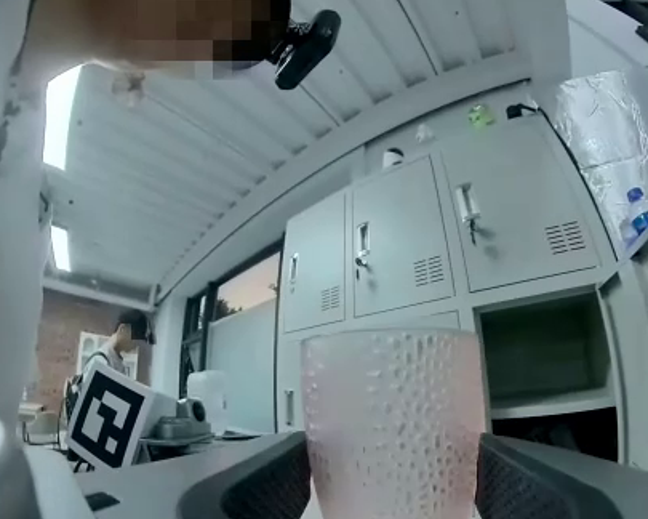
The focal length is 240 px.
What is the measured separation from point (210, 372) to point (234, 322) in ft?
3.457

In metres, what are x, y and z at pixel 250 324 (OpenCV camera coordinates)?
(-0.719, 0.592, 2.300)

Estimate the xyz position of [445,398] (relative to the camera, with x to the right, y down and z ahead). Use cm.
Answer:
(3.4, 3.9, 5.6)

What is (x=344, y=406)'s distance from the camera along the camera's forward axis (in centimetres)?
6.2

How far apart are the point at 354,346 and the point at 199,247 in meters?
3.260

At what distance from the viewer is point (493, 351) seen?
1.995ft

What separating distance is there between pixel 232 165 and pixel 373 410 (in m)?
2.301

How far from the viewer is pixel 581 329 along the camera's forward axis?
1.434ft

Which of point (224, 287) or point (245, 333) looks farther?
point (224, 287)

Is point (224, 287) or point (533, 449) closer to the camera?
point (533, 449)

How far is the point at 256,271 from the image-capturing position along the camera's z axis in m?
2.574

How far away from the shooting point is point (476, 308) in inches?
15.53

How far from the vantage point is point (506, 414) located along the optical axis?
0.986 ft

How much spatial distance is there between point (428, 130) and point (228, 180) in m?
1.880

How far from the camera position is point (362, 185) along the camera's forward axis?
757mm

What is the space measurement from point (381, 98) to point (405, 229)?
1362mm

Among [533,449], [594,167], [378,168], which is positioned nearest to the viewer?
[533,449]

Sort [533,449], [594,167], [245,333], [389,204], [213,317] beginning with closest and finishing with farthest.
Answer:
[533,449] < [594,167] < [389,204] < [245,333] < [213,317]

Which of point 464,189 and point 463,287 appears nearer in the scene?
point 463,287

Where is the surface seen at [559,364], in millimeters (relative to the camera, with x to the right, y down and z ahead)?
(685, 282, 448)

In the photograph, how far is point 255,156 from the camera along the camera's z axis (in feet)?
6.501

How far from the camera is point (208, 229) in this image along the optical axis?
284.0cm

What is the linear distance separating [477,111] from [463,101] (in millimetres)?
834
